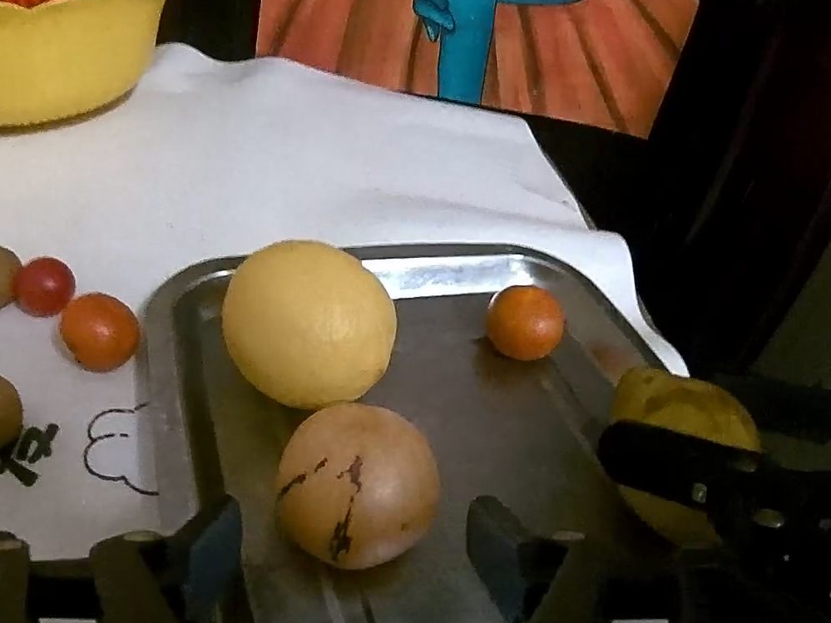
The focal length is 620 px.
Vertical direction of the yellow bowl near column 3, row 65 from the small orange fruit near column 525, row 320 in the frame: up
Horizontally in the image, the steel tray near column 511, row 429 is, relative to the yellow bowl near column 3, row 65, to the right.
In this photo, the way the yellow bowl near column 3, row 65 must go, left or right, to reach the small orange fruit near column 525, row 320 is right.
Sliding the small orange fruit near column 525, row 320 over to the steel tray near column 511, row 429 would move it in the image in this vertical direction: down.
